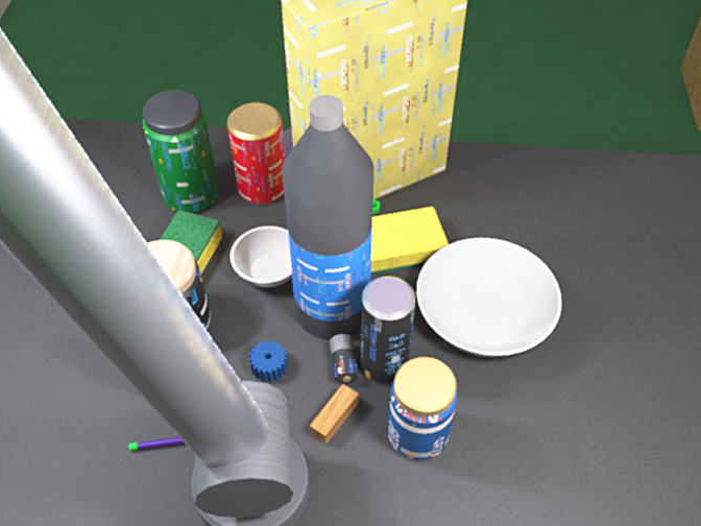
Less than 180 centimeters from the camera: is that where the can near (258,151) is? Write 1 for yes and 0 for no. 1
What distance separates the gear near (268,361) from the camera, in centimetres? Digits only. 86.7
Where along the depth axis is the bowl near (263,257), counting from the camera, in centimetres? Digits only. 98.2
